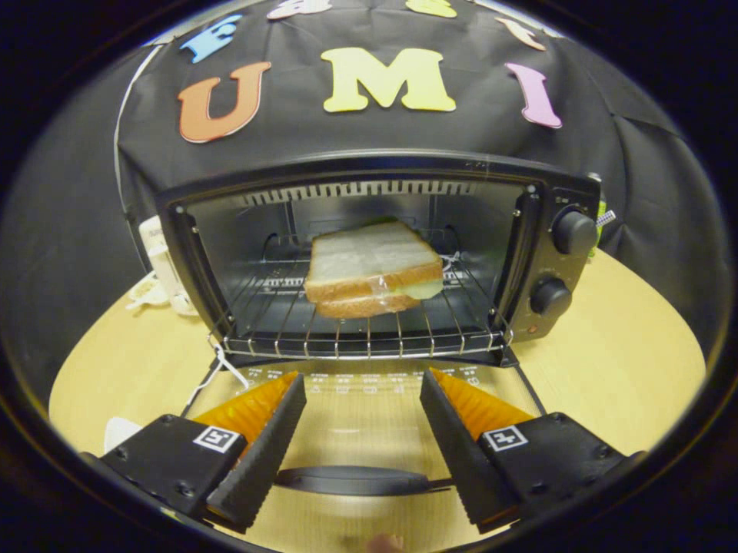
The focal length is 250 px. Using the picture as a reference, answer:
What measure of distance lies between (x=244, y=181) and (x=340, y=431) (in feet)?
0.677

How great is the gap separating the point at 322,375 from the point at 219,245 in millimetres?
161

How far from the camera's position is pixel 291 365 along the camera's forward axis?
21.1 cm

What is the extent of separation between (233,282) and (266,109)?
1.919 feet

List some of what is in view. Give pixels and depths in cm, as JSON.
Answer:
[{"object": "open toaster oven", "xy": [510, 297], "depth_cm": 16.7}, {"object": "dropped door", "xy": [359, 430], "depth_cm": 14.8}]

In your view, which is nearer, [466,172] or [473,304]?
[466,172]

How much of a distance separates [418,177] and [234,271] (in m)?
0.190

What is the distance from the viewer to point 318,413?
0.536ft

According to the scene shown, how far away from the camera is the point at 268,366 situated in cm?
20.9

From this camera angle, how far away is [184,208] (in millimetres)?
135

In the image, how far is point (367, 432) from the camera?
14.6 centimetres

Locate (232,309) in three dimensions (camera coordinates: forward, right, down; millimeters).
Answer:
(205, -128, 36)

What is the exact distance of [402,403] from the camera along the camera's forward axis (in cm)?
17.0

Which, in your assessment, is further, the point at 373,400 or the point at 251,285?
the point at 251,285

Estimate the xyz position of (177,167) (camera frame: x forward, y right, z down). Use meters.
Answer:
(0.483, -0.557, -0.372)

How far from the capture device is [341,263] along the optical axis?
186 mm

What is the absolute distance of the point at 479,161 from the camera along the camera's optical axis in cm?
11.6
